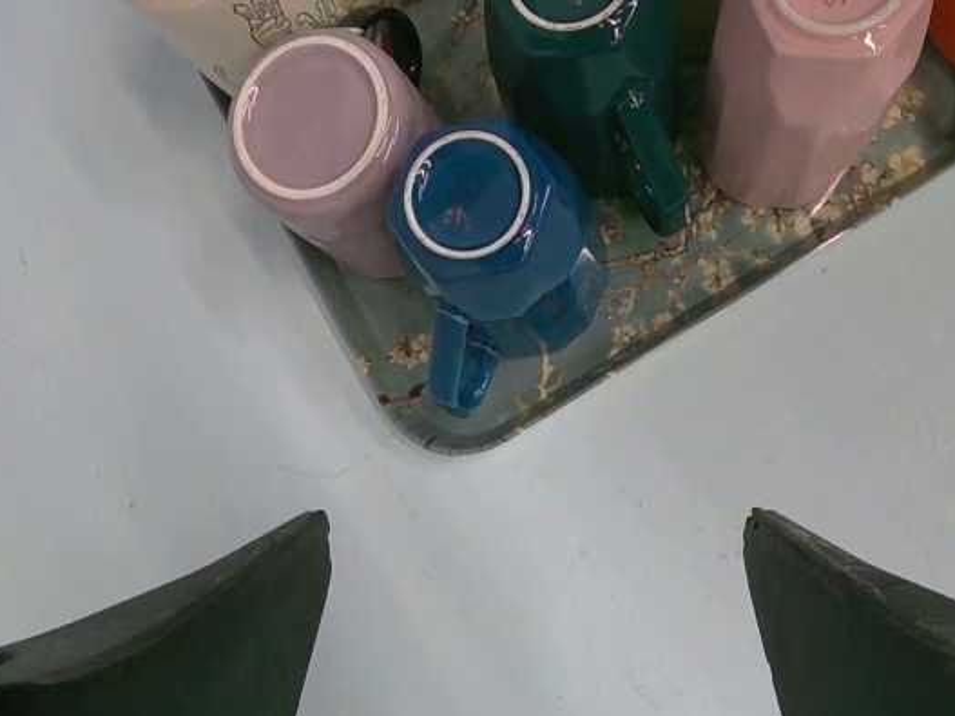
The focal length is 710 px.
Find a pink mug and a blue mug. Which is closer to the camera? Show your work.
Pink mug: at (323, 136), depth: about 29.3 cm
Blue mug: at (486, 218), depth: about 25.1 cm
Depths: 25.1 < 29.3
Answer: blue mug
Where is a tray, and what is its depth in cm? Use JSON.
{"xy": [584, 372], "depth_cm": 35.5}
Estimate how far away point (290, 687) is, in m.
0.127
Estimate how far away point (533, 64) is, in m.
0.260
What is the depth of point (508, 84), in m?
0.282
